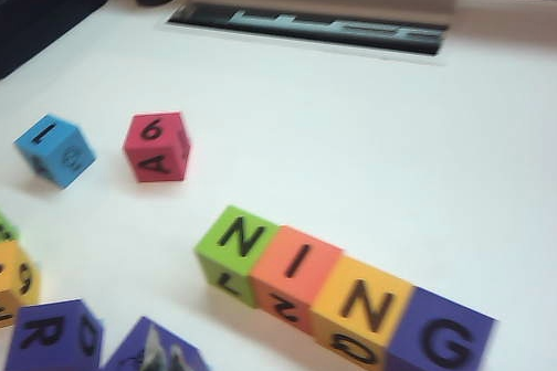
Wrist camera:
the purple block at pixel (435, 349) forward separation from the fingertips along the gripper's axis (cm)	14.4
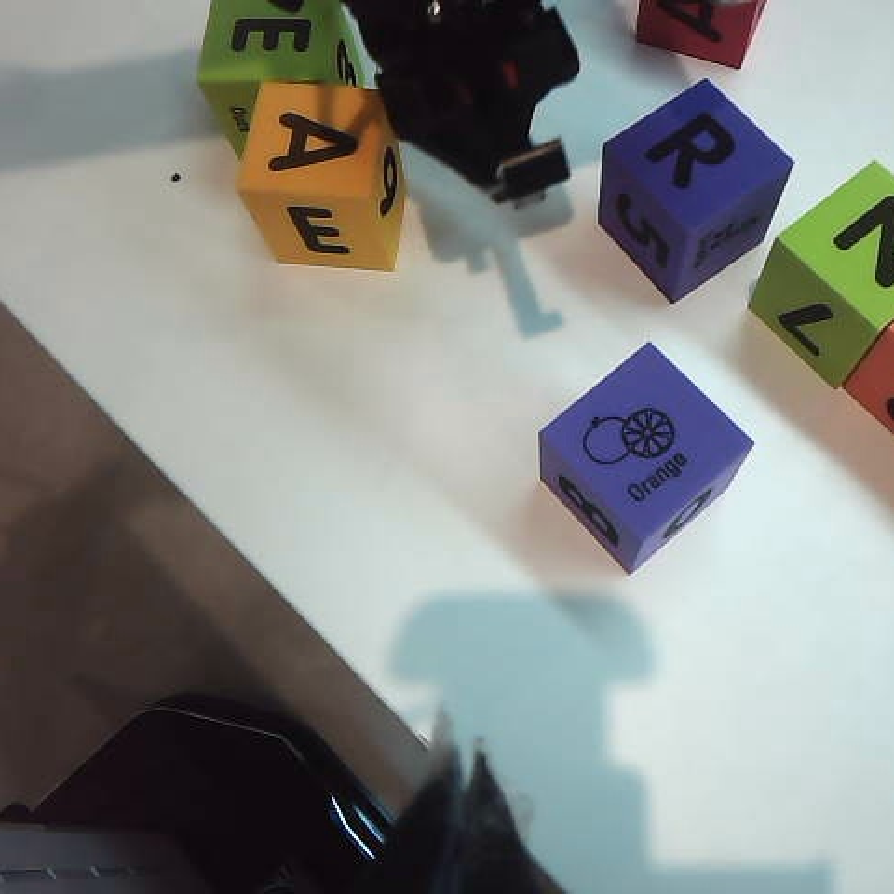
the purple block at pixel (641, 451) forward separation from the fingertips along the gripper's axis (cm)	17.7
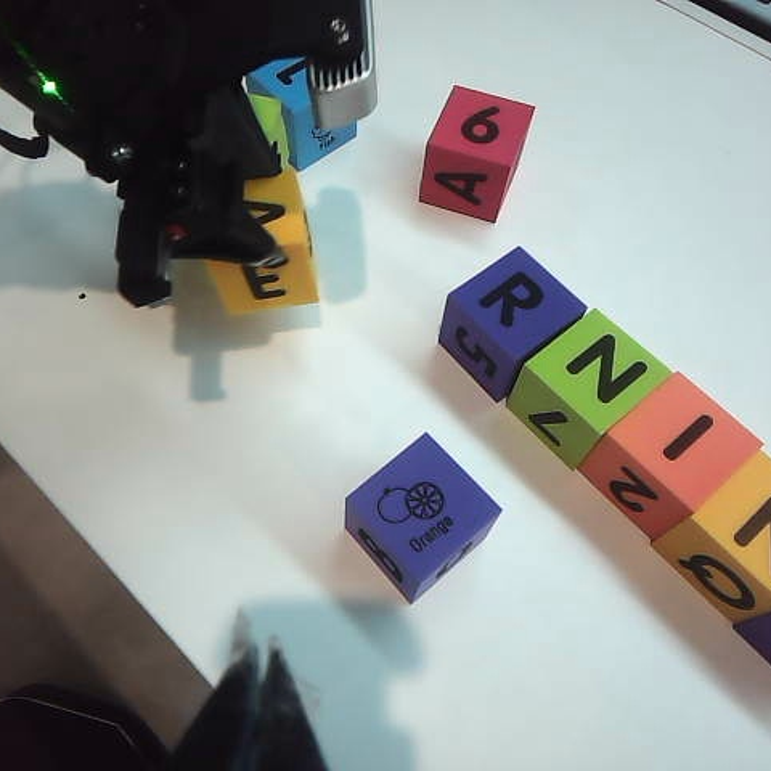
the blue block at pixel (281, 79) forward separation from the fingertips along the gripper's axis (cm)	41.9
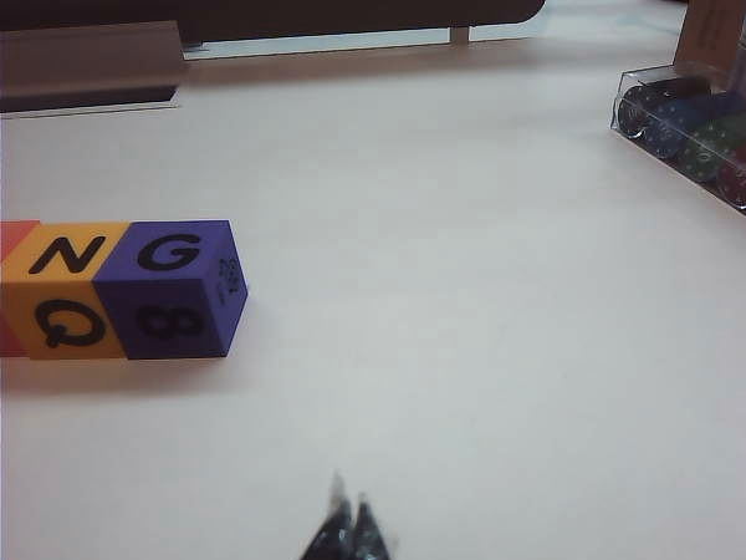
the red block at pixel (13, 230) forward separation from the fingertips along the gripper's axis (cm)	20.4
